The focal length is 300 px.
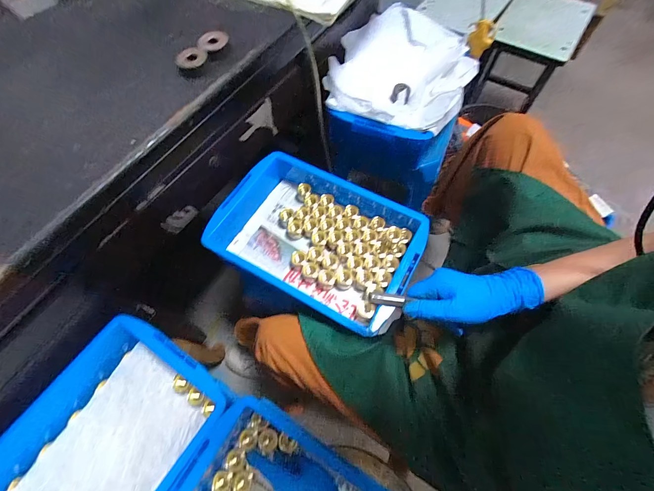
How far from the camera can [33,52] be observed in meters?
0.424

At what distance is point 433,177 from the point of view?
0.783 m

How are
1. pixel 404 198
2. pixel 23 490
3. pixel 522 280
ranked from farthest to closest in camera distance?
pixel 404 198 → pixel 23 490 → pixel 522 280

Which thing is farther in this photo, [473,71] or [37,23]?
[473,71]

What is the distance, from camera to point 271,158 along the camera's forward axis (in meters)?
0.606

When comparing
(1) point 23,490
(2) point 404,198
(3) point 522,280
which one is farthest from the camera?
(2) point 404,198

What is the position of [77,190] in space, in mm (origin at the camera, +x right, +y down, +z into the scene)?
(-271, -60, 329)

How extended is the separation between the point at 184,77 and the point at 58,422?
1.895ft

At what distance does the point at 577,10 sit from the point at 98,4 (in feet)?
4.311

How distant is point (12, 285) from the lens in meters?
0.300

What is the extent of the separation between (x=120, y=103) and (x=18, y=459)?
22.03 inches

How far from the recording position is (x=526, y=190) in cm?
48.8

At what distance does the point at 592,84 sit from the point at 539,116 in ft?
0.920

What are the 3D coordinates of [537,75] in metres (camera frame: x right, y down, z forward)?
(0.865, -0.695, 1.241)

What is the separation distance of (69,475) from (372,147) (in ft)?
2.622

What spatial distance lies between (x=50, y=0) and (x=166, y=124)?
35.6 cm

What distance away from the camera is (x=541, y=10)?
0.978 metres

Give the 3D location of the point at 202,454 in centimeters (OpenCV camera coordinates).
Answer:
(-17.3, 28.8, 41.9)

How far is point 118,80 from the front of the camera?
0.406 m

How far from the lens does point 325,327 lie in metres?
0.481

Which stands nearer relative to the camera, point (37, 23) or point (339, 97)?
point (37, 23)

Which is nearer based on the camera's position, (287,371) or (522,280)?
(522,280)

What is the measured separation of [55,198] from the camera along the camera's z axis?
0.325 metres
